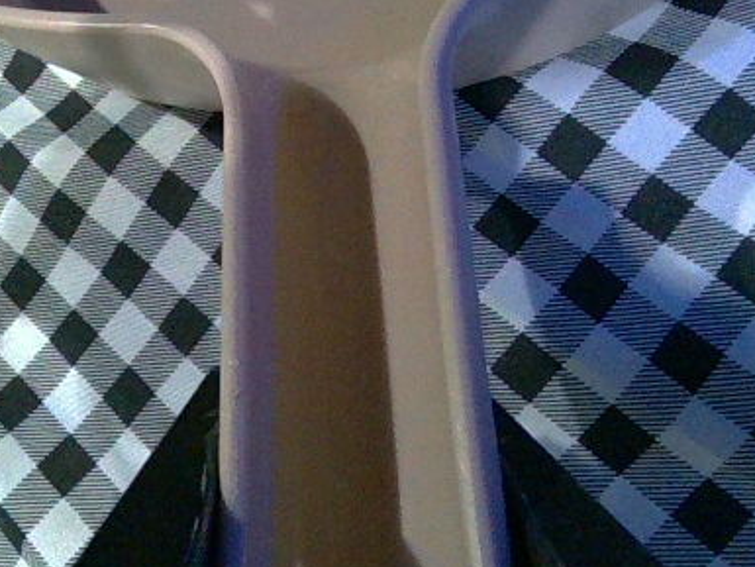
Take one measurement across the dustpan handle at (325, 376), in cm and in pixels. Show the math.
True size ~ 2.7 cm
Edge pixels: (224, 376), (483, 376)
Size in pixels = 483 - 224 = 259 px
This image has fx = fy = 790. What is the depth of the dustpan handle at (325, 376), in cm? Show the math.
Distance from the camera = focal length * true size / size in pixels = 790 * 2.7 / 259 = 8.2 cm
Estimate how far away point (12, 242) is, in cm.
18.6
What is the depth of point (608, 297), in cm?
14.9
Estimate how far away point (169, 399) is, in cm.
16.6
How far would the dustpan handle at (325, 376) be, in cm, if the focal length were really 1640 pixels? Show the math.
Distance from the camera = focal length * true size / size in pixels = 1640 * 2.7 / 259 = 17.1 cm
